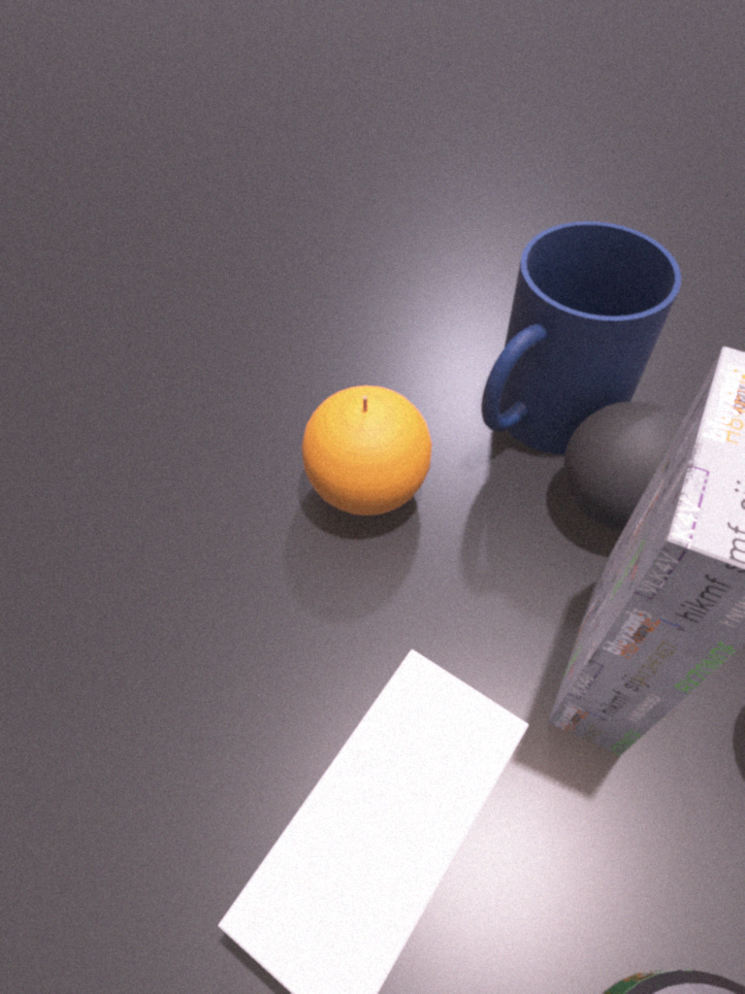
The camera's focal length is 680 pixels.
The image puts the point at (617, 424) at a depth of 35.0 centimeters.
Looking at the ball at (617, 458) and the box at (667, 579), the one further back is the ball.
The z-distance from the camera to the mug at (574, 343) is 35.3 centimeters.
